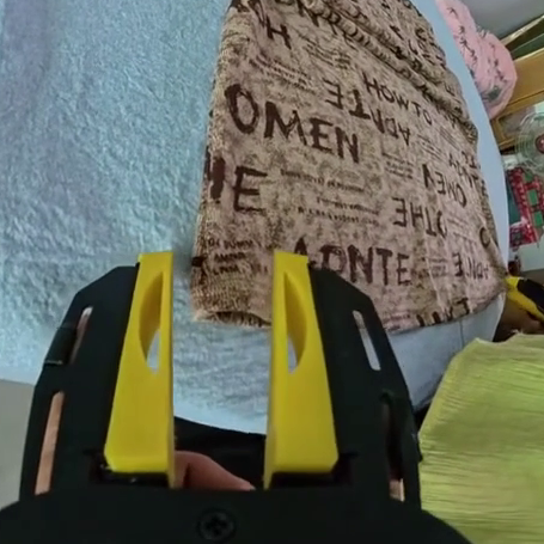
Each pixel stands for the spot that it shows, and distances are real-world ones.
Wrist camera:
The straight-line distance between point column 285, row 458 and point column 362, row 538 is 0.023 m.
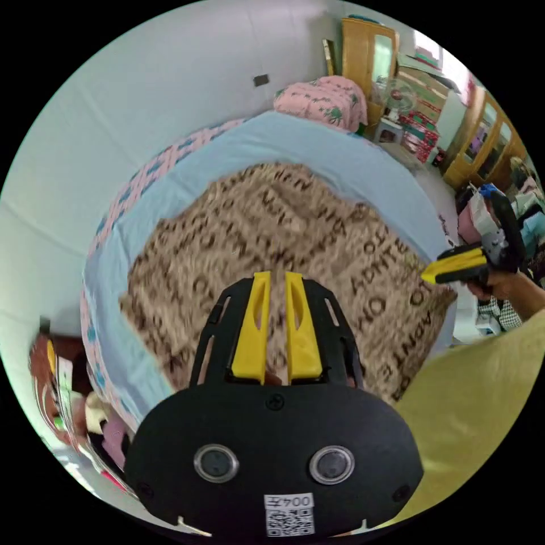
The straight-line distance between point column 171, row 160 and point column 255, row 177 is 0.637 m.
